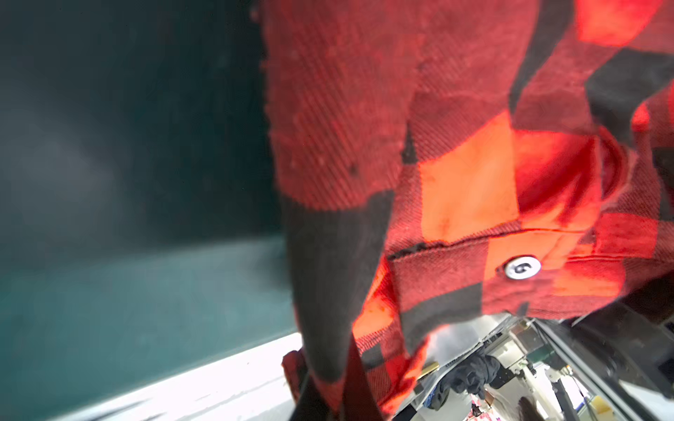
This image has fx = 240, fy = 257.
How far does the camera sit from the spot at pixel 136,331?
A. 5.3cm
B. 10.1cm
B
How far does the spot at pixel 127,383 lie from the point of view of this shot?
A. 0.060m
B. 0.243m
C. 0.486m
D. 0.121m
D
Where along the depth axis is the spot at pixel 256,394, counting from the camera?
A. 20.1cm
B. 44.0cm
A
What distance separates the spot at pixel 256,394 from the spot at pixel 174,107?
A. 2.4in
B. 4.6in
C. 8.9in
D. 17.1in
C
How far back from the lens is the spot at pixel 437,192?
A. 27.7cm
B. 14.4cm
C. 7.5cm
C
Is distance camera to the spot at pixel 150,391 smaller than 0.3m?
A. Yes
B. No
A
